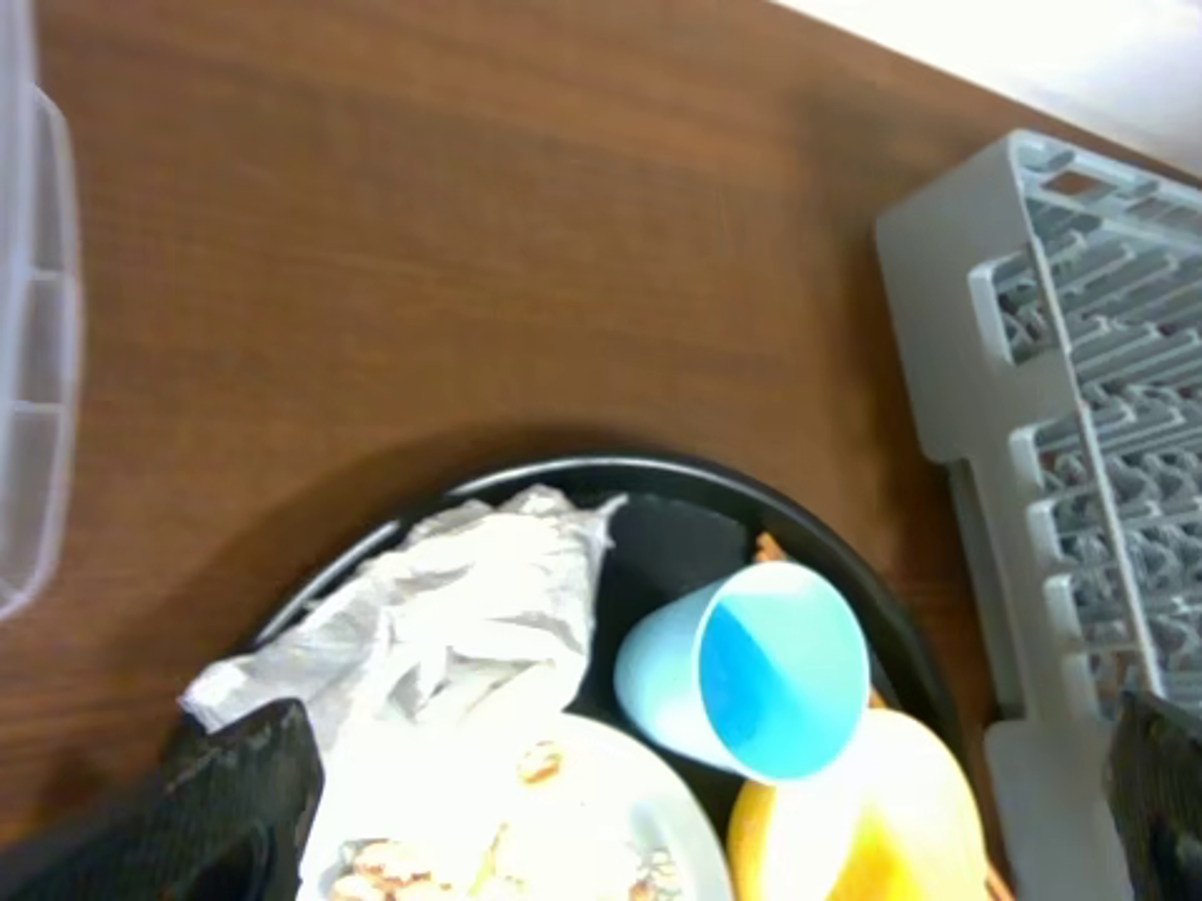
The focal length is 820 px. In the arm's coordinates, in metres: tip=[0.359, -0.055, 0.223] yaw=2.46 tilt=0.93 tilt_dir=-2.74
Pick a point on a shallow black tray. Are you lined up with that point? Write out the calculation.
Shallow black tray: pixel (697, 514)
Spot straight below the gripper: (379, 733)
Offset right in the picture ≈ 0.135 m
Offset up in the picture ≈ 0.098 m
Picture right, in the arm's axes = (cos(yaw), sin(yaw)) = (cos(2.46), sin(2.46)) = (-0.777, 0.630)
Picture up, in the arm's axes = (-sin(yaw), cos(yaw)) = (-0.630, -0.777)
Move = offset right × picture right + offset up × picture up = 0.135 × (-0.777, 0.630) + 0.098 × (-0.630, -0.777) = (-0.167, 0.009) m
Target = tip + move = (0.359, -0.055) + (-0.167, 0.009) = (0.192, -0.046) m
Distance to move = √((-0.167)² + 0.009²) = 0.167 m
Lined up (within 0.02 m)? 0.167 ≥ 0.02, so no
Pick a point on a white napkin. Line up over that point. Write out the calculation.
White napkin: pixel (429, 661)
Spot straight below the gripper: (379, 733)
Offset right in the picture ≈ 0.012 m
Offset up in the picture ≈ 0.022 m
Picture right, in the arm's axes = (cos(yaw), sin(yaw)) = (cos(2.46), sin(2.46)) = (-0.777, 0.630)
Picture up, in the arm's axes = (-sin(yaw), cos(yaw)) = (-0.630, -0.777)
Move = offset right × picture right + offset up × picture up = 0.012 × (-0.777, 0.630) + 0.022 × (-0.630, -0.777) = (-0.023, -0.010) m
Target = tip + move = (0.359, -0.055) + (-0.023, -0.010) = (0.336, -0.065) m
Distance to move = √((-0.023)² + (-0.010)²) = 0.025 m
Lined up already (within 0.02 m)? 0.025 ≥ 0.02, so no
